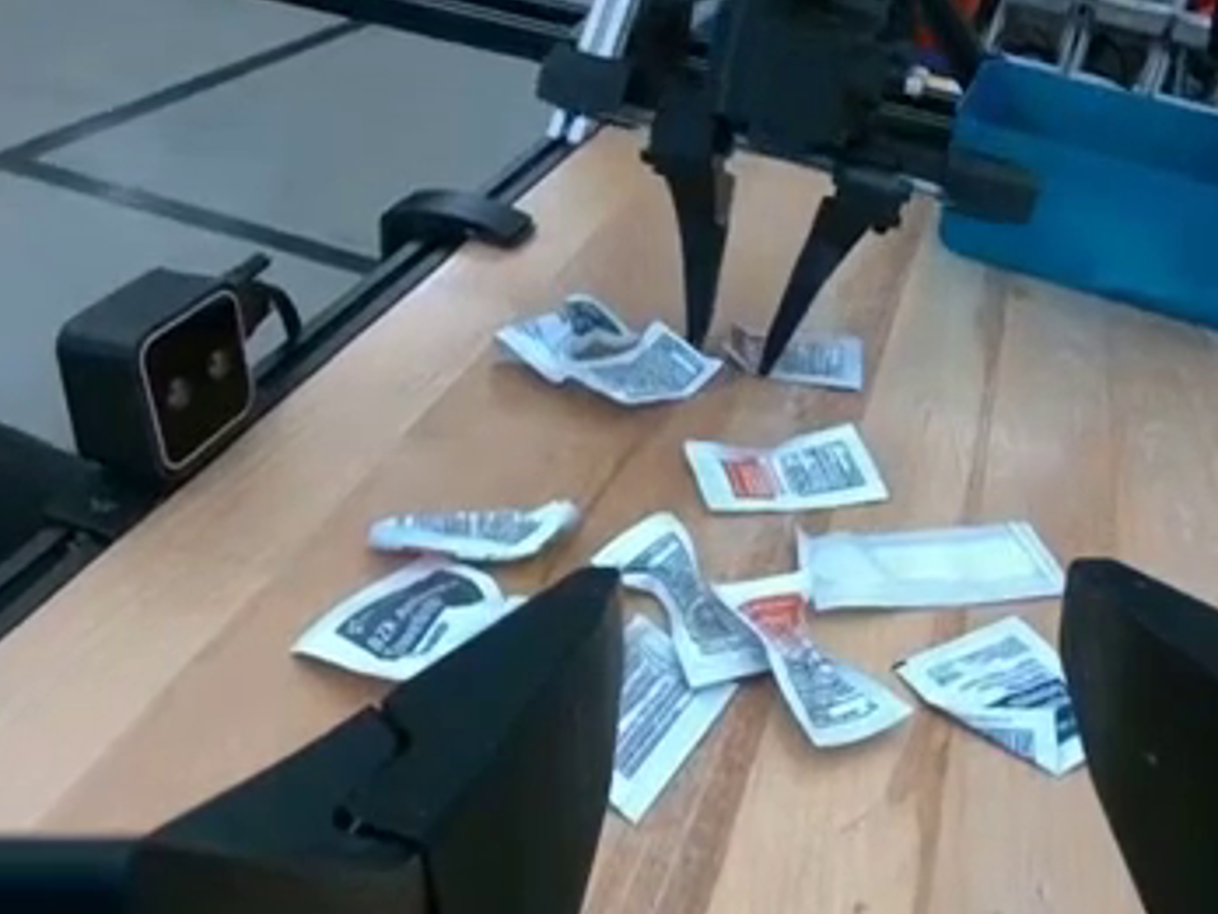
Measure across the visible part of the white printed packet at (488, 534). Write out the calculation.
Physical span ≈ 5.4 cm
Edge pixels: (373, 544), (564, 529)
Apparent span = √((564 − 373)² + (544 − 529)²) = 192 px
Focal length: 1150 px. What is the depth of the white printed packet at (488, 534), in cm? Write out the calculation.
Distance = focal length × physical span ÷ apparent span = 1150 × 5.4 ÷ 192 = 32.3 cm
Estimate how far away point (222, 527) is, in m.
0.32
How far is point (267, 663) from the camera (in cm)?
28.4
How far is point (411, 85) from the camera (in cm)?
270.5
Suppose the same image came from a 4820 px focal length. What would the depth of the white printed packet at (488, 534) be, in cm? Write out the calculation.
Distance = focal length × physical span ÷ apparent span = 4820 × 5.4 ÷ 192 = 135.6 cm
